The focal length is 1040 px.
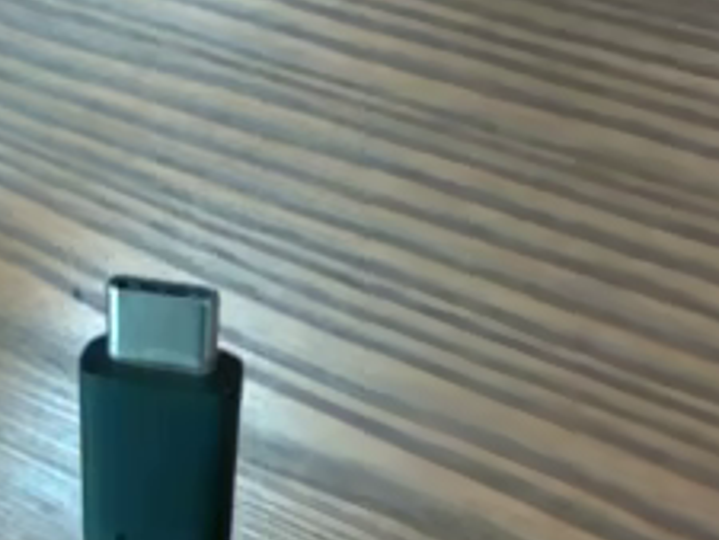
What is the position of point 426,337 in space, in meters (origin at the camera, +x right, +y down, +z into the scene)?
(0.016, 0.017, 0.275)

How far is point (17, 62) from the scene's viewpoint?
29.7cm

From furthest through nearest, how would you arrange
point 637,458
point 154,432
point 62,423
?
point 62,423 > point 637,458 > point 154,432

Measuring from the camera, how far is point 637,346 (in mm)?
259

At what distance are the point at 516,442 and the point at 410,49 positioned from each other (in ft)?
0.333

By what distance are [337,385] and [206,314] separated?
0.209 m

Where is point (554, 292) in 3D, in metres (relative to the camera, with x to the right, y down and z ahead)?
(0.045, 0.005, 0.262)

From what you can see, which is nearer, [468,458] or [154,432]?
[154,432]

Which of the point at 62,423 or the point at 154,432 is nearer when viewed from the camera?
the point at 154,432

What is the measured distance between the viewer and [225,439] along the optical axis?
0.083m

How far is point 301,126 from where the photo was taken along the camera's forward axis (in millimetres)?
273

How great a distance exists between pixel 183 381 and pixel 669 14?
0.627 feet

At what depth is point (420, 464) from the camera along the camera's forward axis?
0.928ft

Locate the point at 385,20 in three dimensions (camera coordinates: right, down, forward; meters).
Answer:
(0.005, -0.061, 0.261)

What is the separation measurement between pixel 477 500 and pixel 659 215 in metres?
0.086

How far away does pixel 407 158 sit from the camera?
0.874ft

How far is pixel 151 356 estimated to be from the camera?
0.263 feet

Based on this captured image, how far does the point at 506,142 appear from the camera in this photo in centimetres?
25.8

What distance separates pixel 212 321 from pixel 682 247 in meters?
0.190

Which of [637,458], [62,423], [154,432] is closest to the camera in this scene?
[154,432]

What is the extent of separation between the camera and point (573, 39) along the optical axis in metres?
0.248

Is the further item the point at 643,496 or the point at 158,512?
the point at 643,496
